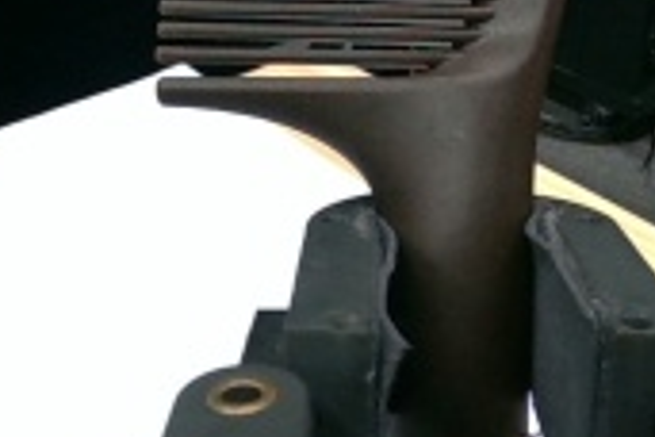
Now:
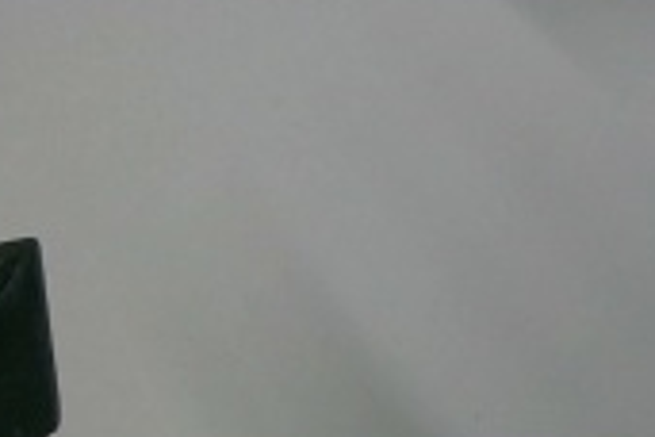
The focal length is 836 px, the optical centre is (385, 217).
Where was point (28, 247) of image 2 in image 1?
on the gripper
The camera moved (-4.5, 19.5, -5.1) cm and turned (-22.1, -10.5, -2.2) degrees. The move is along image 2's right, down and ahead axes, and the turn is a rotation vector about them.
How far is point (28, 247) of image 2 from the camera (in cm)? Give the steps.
In image 1: it moves with the camera, so can't triangulate
Depth by eye ≈ 8.4 cm
